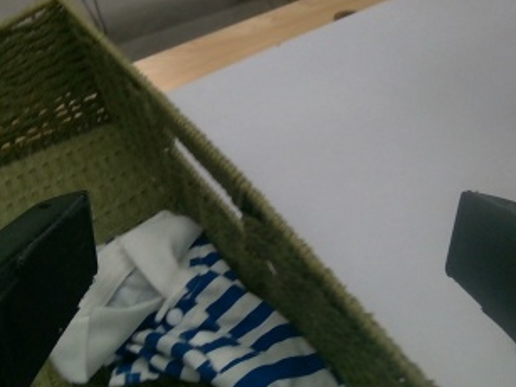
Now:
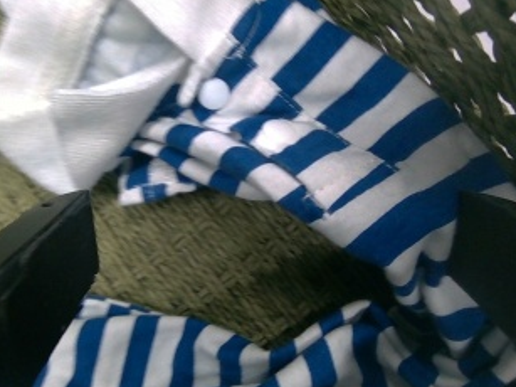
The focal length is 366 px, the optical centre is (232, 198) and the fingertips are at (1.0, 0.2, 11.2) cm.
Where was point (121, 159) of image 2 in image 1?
[117, 356]
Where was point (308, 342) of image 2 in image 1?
out of view
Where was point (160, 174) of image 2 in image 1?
[139, 367]
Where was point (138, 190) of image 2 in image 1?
[123, 376]
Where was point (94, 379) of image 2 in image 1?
out of view
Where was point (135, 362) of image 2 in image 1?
out of view
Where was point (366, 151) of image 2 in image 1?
[248, 347]
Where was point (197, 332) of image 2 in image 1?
out of view
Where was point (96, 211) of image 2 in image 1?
out of view
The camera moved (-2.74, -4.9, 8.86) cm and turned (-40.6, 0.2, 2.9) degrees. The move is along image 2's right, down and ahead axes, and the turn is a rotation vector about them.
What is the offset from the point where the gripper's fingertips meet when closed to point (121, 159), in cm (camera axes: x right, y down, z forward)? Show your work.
Match in image 1: (117, 356)
Lens distortion: small
With the camera's turn undone = (117, 356) rotated by (40.6, -0.2, -2.9) degrees = (122, 90)
Disparity in y = 90 − 159 = -69 px
Pixels from centre = 90 − 198 = -108 px
Depth = (focal length × move down − pixels from centre × move ahead) ÷ disparity = (366 × (-4.9) − (-108) × 8.86) ÷ (-69) = (-1793.4 − (-956.88)) ÷ (-69) = -836.52 ÷ (-69) = 12.1 cm
Right of the camera = (x − centre x) × depth ÷ focal length = (121 − 232) × 12.1 ÷ 366 = -3.7 cm
Down from the camera = (y − centre y) × depth ÷ focal length = (159 − 198) × 12.1 ÷ 366 = -1.3 cm
Offset = (right, down, depth) − fingertips = (-3.7, -1.3, 12.1) − (1.0, 0.2, 11.2) = (-4.7, -1.5, 0.9) cm
Is that point where the fingertips would close? maybe
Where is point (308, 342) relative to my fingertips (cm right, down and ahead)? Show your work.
Match in image 1: out of view, so can't triangulate
Depth by eye ≈ 11.8 cm
Right of the camera = (x − centre x) × depth ÷ focal length = (308 − 232) × 11.8 ÷ 366 = 2.5 cm
Down from the camera = (y − centre y) × depth ÷ focal length = (342 − 198) × 11.8 ÷ 366 = 4.6 cm
Offset = (right, down, depth) − fingertips = (2.5, 4.6, 11.8) − (1.0, 0.2, 11.2) = (1.5, 4.4, 0.6) cm
Is that point where the fingertips would close? no
